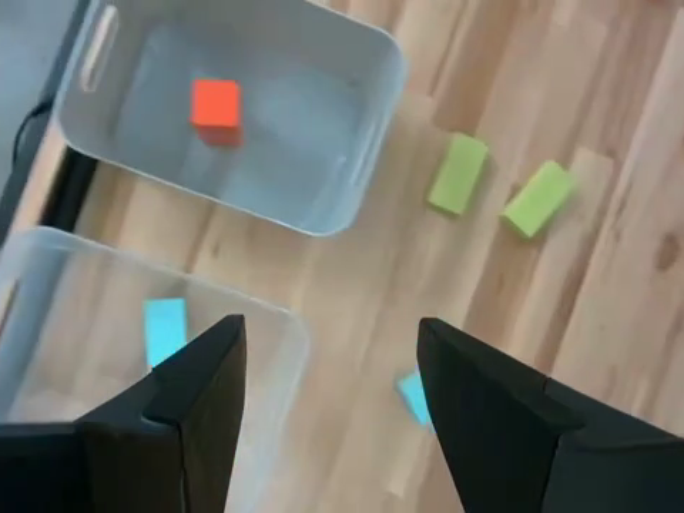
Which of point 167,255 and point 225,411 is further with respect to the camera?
point 167,255

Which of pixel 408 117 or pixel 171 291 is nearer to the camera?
pixel 171 291

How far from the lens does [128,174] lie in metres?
0.340

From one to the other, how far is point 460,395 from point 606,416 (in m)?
0.025

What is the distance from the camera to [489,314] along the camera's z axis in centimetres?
38.7

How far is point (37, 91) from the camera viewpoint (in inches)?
42.99

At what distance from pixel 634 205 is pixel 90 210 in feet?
1.457

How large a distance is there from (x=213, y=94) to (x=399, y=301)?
0.208 meters

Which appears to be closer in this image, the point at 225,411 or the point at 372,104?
the point at 225,411

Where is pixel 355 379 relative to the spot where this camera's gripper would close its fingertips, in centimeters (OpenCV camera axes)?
(0.9, 7.8, 26.0)

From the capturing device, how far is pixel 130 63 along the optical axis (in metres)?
0.329

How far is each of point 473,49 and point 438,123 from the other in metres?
0.068

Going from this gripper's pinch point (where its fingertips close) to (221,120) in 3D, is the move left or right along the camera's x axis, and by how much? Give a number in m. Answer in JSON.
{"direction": "left", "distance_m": 0.079}

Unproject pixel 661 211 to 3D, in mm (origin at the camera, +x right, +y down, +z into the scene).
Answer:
(271, -38, 413)

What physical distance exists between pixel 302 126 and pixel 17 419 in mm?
313

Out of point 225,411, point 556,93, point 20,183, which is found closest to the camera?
point 225,411

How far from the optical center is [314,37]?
0.322m

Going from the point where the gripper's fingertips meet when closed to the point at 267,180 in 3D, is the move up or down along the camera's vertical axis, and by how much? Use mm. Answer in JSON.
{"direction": "up", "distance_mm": 79}

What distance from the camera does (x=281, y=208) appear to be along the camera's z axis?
35.8 centimetres

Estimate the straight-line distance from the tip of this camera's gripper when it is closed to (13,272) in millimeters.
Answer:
260

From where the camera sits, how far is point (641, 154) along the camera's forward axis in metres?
0.411

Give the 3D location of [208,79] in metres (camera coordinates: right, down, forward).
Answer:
(-0.103, -0.137, 0.348)

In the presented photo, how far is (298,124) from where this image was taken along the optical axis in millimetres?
359

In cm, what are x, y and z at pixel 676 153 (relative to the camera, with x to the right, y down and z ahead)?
(28.3, -8.8, 41.5)

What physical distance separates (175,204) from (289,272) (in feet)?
0.337

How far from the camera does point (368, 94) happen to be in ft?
1.177

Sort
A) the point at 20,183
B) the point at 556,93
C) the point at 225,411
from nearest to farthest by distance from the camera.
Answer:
the point at 225,411
the point at 20,183
the point at 556,93
